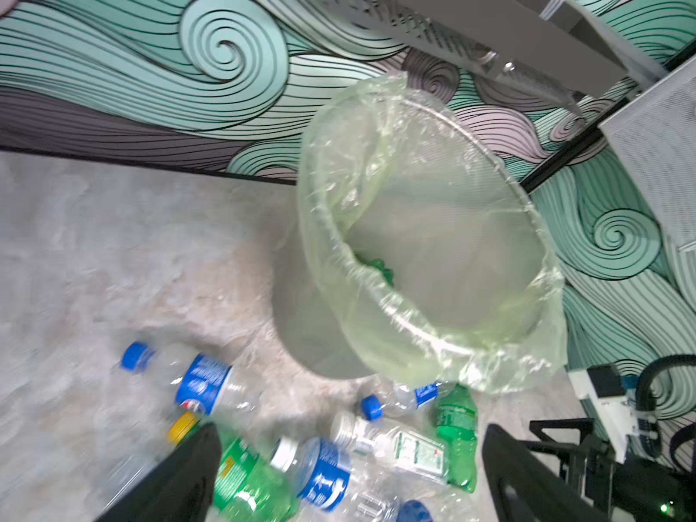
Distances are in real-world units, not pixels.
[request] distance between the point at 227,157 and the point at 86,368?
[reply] Roughly 35.6 centimetres.
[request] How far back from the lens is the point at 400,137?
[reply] Approximately 34.6 centimetres.
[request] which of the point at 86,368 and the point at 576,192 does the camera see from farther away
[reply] I'd go with the point at 576,192.
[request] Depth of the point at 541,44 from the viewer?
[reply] The camera is 30.0 centimetres from the point at 541,44.
